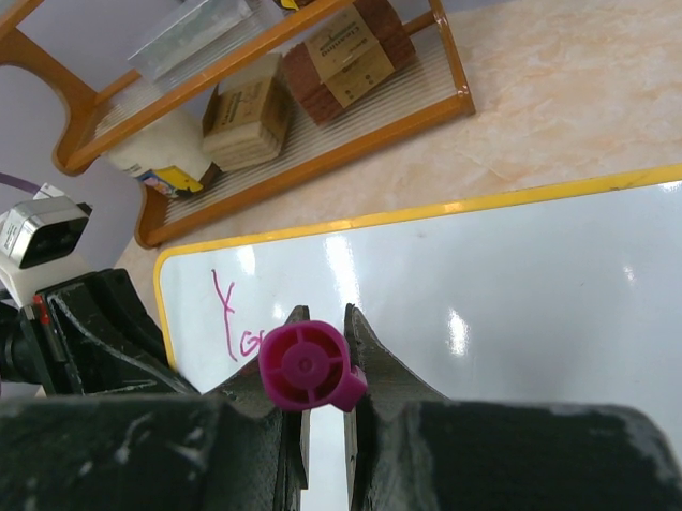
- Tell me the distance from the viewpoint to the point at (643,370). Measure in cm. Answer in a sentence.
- The point at (643,370) has a depth from the camera of 14.8 cm.
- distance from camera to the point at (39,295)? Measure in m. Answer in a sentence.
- From the viewpoint of this photo, the point at (39,295) is 0.277 m away.
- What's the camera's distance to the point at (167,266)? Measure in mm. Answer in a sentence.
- In camera coordinates, the point at (167,266) has a depth of 283 mm.
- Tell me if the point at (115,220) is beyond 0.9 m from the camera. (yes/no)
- no
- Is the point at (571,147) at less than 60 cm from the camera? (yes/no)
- yes
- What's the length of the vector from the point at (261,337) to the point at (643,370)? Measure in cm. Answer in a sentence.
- The 3D distance between the point at (261,337) and the point at (643,370) comes to 18.4 cm.
